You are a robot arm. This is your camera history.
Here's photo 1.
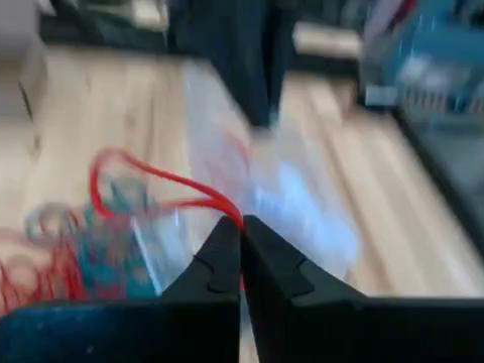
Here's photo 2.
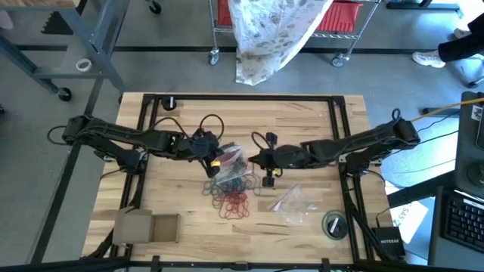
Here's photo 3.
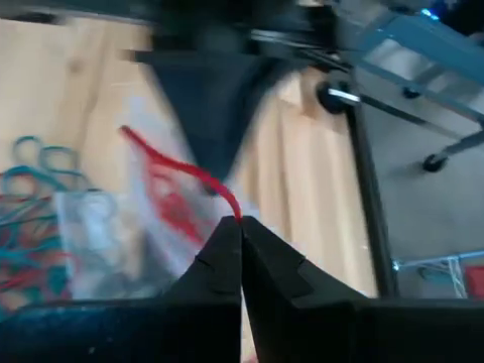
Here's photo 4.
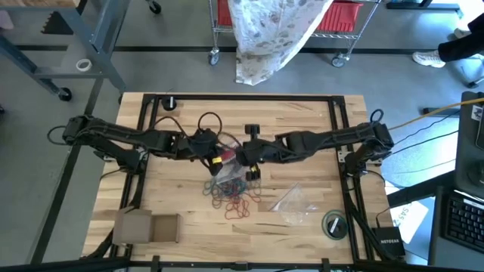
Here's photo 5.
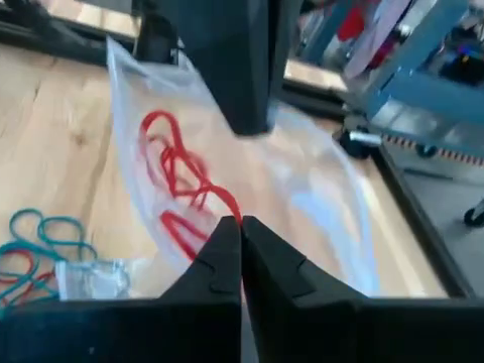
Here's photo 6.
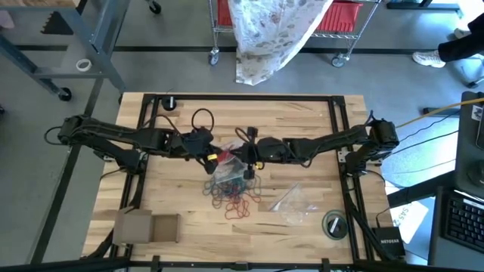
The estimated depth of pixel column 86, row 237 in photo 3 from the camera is 12 inches.
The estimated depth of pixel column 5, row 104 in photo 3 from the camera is 12 inches.
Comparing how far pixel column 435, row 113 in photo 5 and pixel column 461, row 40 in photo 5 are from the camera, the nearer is pixel column 435, row 113 in photo 5.
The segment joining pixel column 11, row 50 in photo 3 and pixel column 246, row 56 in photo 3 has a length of 13 inches.
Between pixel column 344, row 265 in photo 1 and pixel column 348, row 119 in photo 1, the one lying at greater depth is pixel column 348, row 119 in photo 1.
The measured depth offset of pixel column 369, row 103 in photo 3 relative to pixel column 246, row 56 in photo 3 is 76 inches.
